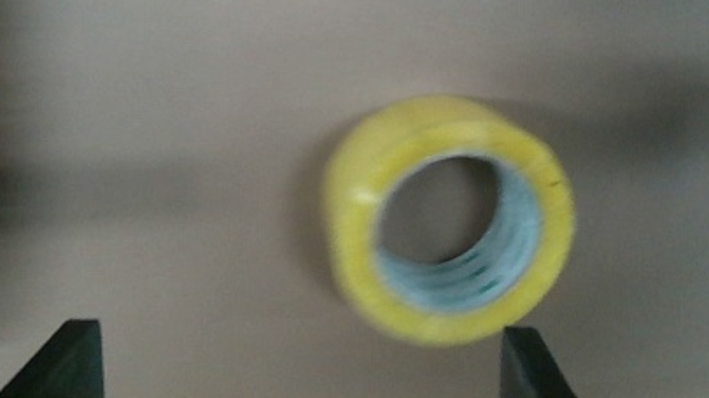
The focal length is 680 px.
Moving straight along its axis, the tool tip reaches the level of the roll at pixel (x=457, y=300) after 6 in.
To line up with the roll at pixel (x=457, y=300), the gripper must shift right.
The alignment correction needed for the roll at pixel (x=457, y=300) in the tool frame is 3 in to the right and 2 in down.
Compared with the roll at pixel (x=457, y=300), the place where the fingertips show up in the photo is lower.
